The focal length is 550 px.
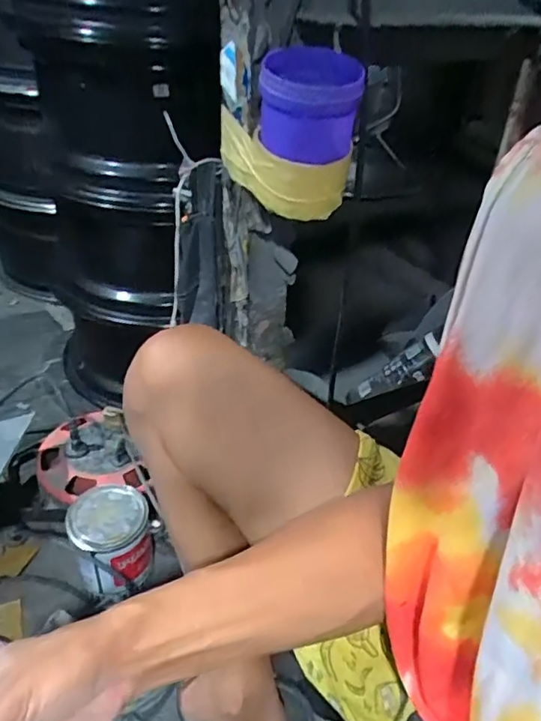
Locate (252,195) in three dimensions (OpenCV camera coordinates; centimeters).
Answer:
(-1.6, -14.6, 49.1)

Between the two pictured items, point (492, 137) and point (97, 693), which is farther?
point (492, 137)

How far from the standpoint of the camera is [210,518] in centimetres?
50.7

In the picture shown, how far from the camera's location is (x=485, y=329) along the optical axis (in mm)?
276

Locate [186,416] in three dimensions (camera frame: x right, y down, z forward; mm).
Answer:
(-71, 47, 467)

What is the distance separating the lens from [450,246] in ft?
5.18

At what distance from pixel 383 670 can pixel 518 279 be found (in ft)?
1.08

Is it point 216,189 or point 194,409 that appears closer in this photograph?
point 194,409

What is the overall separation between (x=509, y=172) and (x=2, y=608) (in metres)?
0.82

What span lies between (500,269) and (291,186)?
22.6 cm

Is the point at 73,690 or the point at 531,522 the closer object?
the point at 531,522

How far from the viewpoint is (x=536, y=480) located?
25.0 centimetres

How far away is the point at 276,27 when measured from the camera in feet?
1.38

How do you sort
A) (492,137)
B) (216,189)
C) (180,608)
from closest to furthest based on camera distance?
(180,608) → (216,189) → (492,137)

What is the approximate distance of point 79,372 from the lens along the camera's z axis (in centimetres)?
111.7

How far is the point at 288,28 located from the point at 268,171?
105 millimetres

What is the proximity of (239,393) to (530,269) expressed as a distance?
27.9 centimetres

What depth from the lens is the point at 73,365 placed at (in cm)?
111.4

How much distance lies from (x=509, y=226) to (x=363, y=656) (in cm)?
35.0

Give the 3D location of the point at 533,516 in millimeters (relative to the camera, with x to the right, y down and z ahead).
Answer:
(118, 70, 249)

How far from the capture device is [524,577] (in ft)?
0.83

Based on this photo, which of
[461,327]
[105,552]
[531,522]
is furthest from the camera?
[105,552]

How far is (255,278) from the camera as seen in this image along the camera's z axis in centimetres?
56.4
